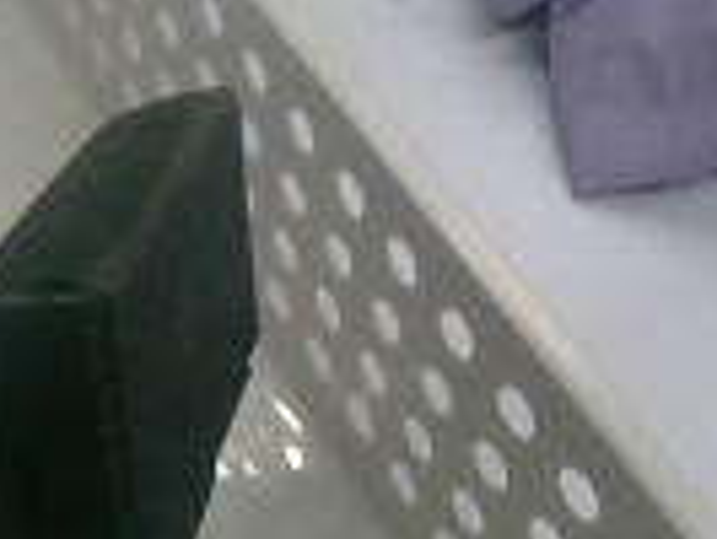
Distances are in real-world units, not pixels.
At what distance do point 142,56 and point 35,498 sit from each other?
0.171 meters

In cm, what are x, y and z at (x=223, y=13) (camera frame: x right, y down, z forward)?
(-2.2, -4.3, 20.1)

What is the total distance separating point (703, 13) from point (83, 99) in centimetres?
14.7

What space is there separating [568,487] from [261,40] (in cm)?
8.7

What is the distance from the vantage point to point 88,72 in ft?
0.895

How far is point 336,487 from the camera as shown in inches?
9.03

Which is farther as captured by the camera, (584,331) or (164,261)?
(584,331)

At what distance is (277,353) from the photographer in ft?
0.785

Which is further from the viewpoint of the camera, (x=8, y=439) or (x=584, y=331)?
(x=584, y=331)

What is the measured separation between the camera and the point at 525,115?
299 millimetres

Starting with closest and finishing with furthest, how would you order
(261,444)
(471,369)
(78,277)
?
(78,277), (471,369), (261,444)

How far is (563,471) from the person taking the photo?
16.1 centimetres

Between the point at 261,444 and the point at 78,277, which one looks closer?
the point at 78,277

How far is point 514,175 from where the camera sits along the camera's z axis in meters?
0.287

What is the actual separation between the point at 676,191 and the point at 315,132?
0.443 ft

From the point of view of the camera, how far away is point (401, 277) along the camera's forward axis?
7.13 inches

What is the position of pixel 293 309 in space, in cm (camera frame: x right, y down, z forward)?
(-1.1, 0.8, 22.3)

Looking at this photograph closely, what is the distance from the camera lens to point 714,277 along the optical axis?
10.83 inches

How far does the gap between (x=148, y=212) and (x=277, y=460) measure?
15.1 cm

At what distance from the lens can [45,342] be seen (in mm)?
77

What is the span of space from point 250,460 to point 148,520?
0.151m

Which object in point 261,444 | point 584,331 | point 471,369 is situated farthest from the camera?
point 584,331

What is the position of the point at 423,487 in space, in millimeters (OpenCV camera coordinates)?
(12, 37, 201)
